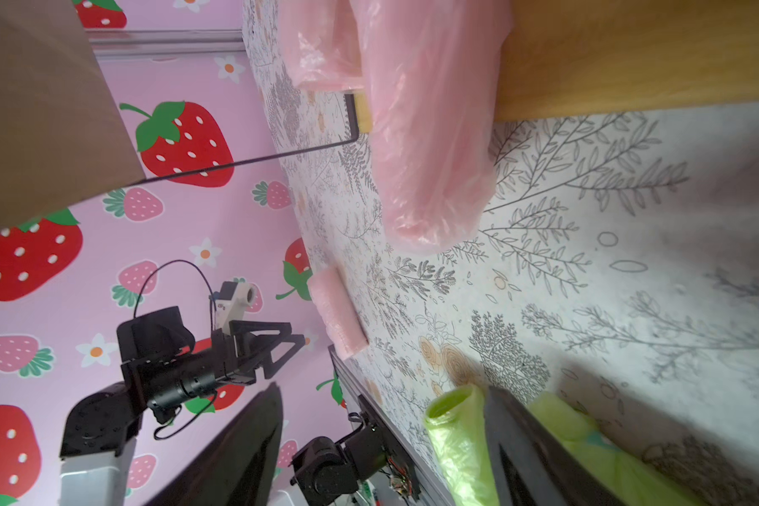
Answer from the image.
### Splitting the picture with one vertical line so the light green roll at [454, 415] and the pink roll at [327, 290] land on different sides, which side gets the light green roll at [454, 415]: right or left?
right

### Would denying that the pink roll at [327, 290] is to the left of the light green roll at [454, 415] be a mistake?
yes

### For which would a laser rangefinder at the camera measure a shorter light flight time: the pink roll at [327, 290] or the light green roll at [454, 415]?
the light green roll

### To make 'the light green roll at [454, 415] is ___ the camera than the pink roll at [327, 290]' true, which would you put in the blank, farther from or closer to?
closer to

